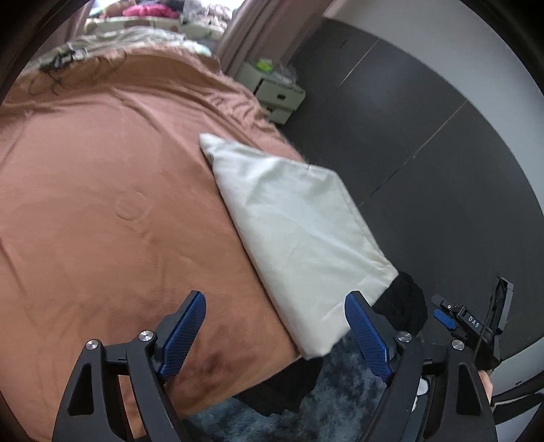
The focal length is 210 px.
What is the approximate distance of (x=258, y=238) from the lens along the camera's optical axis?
1.031ft

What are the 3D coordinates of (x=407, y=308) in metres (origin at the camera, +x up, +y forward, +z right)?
(-0.381, 0.898, 0.710)

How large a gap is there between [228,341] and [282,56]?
6.617 feet

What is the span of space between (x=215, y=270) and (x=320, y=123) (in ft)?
4.969

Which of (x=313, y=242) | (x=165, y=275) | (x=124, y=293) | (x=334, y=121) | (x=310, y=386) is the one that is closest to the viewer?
(x=124, y=293)

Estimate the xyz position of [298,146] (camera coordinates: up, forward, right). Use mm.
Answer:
(747, 1622, 203)

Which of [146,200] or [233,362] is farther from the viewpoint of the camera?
[146,200]

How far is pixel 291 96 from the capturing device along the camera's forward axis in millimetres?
1347

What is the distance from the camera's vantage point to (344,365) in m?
0.803

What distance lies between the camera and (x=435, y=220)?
0.958 meters

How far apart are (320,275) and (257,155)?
0.283 m

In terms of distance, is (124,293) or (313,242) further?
(313,242)

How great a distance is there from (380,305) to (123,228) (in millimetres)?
1081

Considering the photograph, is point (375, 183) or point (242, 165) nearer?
point (242, 165)

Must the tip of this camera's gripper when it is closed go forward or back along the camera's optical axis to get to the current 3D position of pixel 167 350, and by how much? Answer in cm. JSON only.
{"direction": "back", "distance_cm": 6.2}

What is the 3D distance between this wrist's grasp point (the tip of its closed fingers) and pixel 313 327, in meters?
0.177

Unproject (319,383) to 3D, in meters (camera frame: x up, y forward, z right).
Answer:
(-0.610, 0.707, 0.193)

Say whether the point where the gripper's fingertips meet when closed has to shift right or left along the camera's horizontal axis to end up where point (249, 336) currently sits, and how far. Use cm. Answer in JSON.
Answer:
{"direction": "left", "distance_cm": 3.3}

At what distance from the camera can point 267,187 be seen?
375 millimetres

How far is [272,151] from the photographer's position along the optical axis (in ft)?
1.810

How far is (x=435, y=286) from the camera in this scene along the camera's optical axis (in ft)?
3.264

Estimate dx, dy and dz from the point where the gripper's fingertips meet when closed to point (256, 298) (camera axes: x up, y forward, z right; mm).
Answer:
(-58, 174, -26)

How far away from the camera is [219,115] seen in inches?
20.47

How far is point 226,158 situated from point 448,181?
119.4 centimetres

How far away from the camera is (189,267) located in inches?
10.92

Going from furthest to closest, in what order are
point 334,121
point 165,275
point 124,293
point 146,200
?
1. point 334,121
2. point 146,200
3. point 165,275
4. point 124,293

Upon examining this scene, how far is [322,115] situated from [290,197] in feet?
4.388
